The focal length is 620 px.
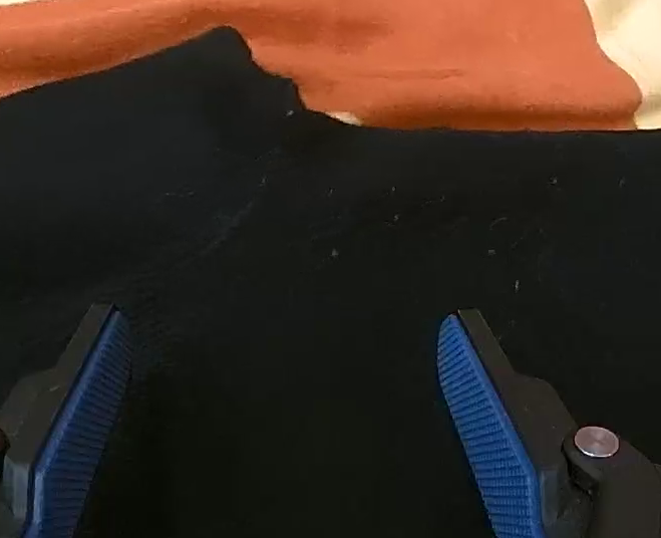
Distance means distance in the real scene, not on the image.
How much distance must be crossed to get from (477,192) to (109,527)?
0.405 feet

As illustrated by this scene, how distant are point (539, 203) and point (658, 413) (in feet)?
0.23

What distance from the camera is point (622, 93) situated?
0.22 metres

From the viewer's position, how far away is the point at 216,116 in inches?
6.32

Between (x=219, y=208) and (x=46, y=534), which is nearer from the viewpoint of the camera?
(x=46, y=534)

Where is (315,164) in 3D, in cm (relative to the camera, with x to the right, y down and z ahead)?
(-0.4, -2.7, 15.7)

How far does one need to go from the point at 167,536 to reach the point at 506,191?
12.2 centimetres

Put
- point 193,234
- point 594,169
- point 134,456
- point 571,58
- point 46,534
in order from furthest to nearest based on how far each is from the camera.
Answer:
point 571,58
point 594,169
point 193,234
point 134,456
point 46,534

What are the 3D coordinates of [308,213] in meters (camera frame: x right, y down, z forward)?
(-0.005, -0.014, 0.151)

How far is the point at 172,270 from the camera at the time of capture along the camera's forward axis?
0.488ft

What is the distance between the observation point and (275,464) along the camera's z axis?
0.13 metres

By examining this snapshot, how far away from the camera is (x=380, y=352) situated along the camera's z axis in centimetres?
14.4

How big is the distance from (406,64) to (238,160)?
0.08 m

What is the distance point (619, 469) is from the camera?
0.07 m

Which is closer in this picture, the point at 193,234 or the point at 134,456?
the point at 134,456

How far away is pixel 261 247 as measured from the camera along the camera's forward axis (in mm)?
149

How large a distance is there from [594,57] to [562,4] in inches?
1.19

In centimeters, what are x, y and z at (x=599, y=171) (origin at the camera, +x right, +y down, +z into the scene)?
(8.4, -2.8, 17.7)

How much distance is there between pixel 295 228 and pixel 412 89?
0.08 metres

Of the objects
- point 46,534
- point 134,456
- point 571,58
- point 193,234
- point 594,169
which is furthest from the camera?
point 571,58

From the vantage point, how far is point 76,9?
0.19 meters

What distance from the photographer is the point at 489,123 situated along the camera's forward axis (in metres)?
0.20

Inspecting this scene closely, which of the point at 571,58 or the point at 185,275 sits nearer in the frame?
the point at 185,275
